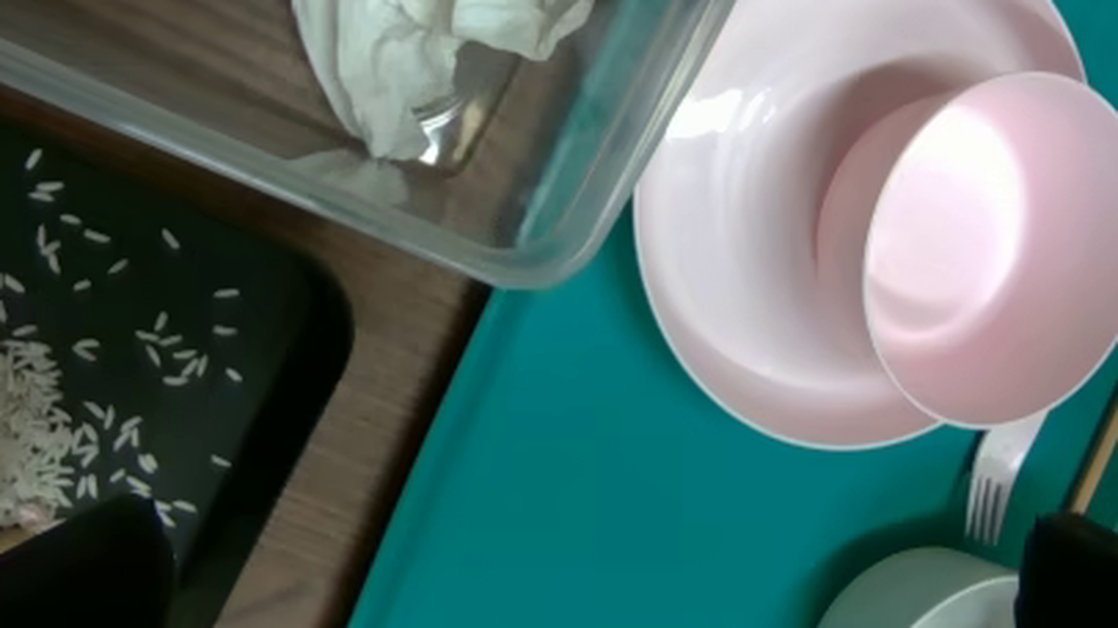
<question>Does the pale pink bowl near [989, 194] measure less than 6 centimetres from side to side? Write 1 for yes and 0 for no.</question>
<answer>0</answer>
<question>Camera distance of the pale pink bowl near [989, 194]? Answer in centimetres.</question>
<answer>34.2 centimetres</answer>
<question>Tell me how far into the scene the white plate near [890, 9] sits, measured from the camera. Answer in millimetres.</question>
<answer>317 millimetres</answer>
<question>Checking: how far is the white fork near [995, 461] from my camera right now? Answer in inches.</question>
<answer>14.3 inches</answer>
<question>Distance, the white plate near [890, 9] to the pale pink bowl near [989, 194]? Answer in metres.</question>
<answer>0.083 metres</answer>
